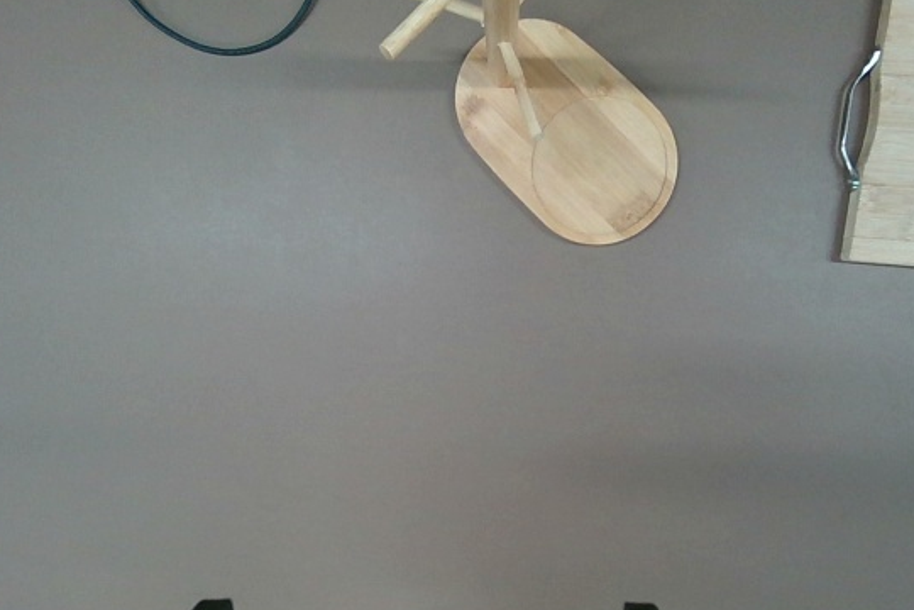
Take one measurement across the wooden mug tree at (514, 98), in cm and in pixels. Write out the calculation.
Real size ≈ 12.7 cm
Endpoints: (468, 142), (579, 39)
Apparent size = √((579 - 468)² + (142 - 39)²) = 151 px
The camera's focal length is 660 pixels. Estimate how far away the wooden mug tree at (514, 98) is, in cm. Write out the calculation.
Distance from the camera = focal length · real size / apparent size = 660 · 12.7 / 151 = 55.5 cm
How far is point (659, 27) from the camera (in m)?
0.567
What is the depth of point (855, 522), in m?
0.627
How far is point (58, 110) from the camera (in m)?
0.606
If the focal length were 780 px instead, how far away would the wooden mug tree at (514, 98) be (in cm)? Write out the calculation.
Distance from the camera = focal length · real size / apparent size = 780 · 12.7 / 151 = 65.6 cm
